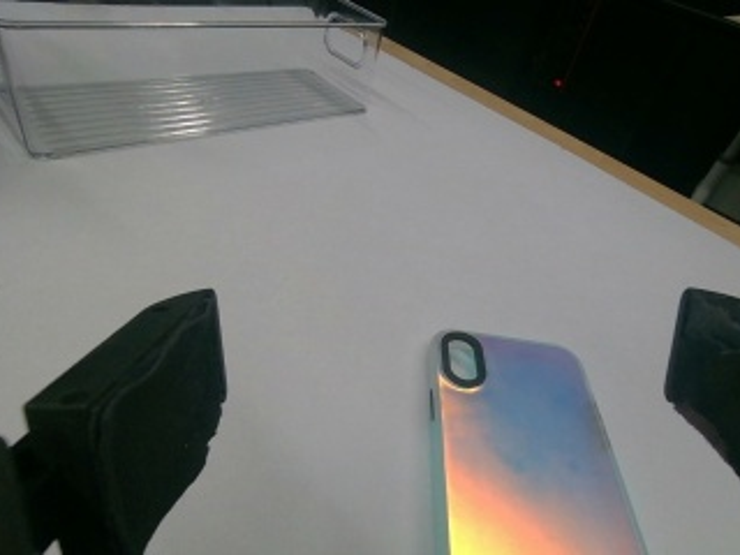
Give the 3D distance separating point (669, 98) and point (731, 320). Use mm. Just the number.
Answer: 1666
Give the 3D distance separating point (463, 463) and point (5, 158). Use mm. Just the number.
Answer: 288
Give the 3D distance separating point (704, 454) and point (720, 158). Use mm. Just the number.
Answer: 1467
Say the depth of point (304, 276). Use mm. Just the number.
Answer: 259
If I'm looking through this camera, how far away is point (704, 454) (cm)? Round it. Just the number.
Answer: 22
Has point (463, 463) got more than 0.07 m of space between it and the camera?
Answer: Yes.
